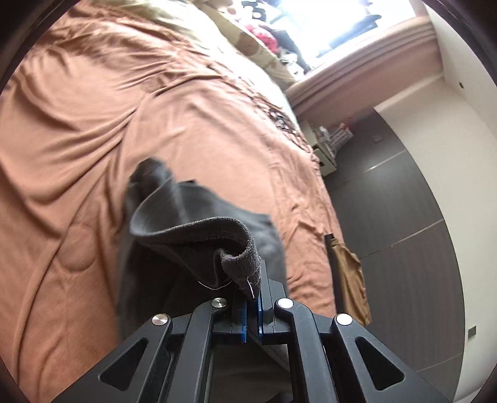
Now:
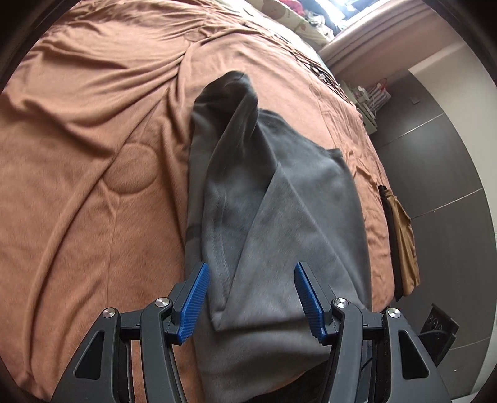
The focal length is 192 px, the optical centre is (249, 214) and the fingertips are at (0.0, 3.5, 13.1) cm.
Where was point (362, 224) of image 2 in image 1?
[291, 285]
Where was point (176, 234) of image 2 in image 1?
[111, 307]
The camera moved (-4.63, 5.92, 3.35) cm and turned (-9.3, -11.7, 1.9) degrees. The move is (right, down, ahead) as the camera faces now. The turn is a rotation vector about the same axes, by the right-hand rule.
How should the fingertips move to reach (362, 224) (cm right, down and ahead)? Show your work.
Match in image 1: (291, 285)
Lens distortion: too large to triangulate
Depth ≈ 28.4 cm
Right of the camera ≈ 18.9 cm
Down from the camera ≈ 1.6 cm
From the fingertips = (right, down, depth) - fingertips = (18.9, 1.6, 28.4) - (0.0, 3.5, 13.1) = (18.9, -1.9, 15.3) cm
Between the fingers? no
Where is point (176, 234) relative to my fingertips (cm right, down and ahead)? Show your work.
Match in image 1: (111, 307)
Lens distortion: too large to triangulate
Depth ≈ 15.6 cm
Right of the camera ≈ -6.3 cm
Down from the camera ≈ 1.7 cm
From the fingertips = (right, down, depth) - fingertips = (-6.3, 1.7, 15.6) - (0.0, 3.5, 13.1) = (-6.3, -1.8, 2.5) cm
Between the fingers? no
